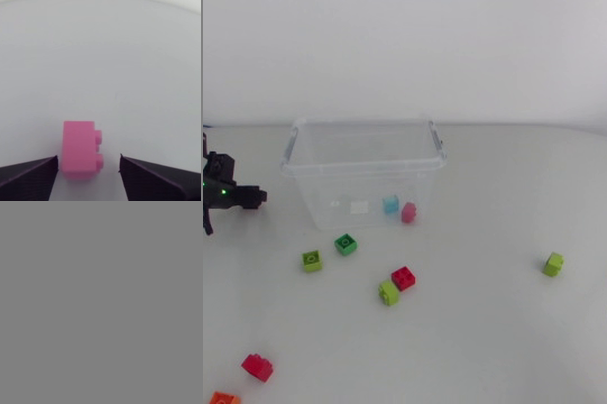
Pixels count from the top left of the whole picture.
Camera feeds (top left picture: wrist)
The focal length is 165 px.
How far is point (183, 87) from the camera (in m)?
0.162
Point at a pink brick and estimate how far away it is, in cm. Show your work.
Position in the image: (82, 150)
Edges: (81, 121), (81, 179)
Size in pixels = 179 - 121 = 58 px
Real size ≈ 3.5 cm
Depth = focal length · real size / size in pixels = 165 · 3.5 / 58 = 10.0 cm
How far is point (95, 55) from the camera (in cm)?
18.0
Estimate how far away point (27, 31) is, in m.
0.208
